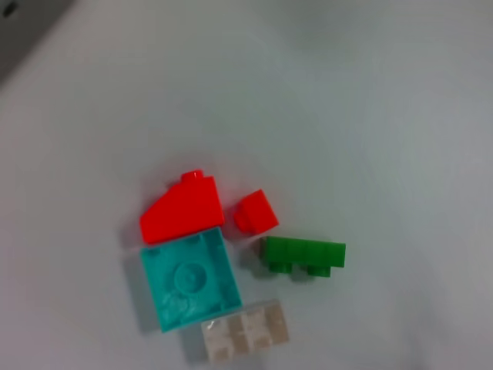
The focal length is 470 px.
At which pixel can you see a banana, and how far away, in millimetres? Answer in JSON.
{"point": null, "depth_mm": null}
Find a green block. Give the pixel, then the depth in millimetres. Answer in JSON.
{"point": [304, 256], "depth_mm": 184}
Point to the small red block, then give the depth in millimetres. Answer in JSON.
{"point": [256, 212], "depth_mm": 184}
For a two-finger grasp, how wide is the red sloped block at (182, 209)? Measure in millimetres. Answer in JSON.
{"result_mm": 20}
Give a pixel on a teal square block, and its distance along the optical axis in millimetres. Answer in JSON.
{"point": [189, 280], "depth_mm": 182}
